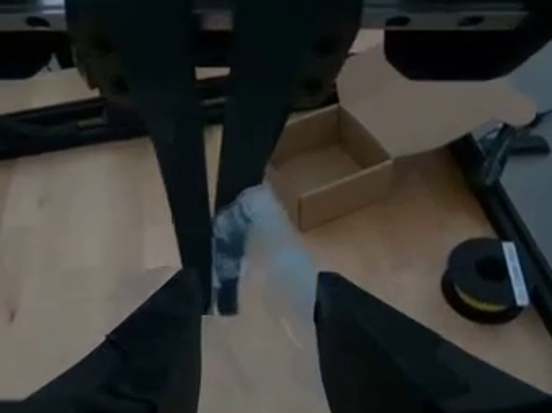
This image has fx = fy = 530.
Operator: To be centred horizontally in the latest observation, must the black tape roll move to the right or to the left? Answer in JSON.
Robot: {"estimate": "left"}
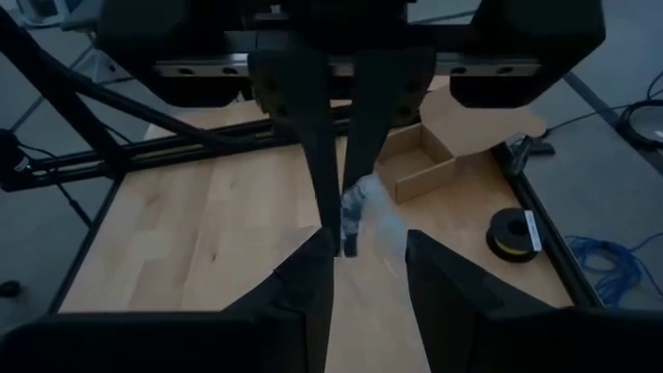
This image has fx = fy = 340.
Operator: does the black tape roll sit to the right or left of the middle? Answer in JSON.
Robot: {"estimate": "right"}
